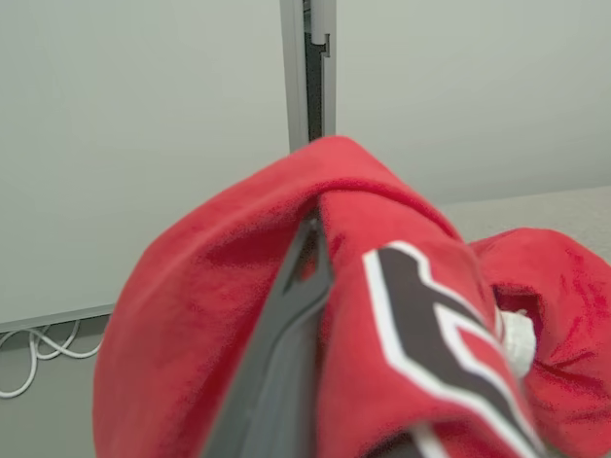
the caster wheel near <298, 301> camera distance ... can't see any caster wheel
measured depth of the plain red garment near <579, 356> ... 24.8 centimetres
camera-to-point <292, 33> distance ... 64.1 centimetres
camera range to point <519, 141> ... 80.6 centimetres
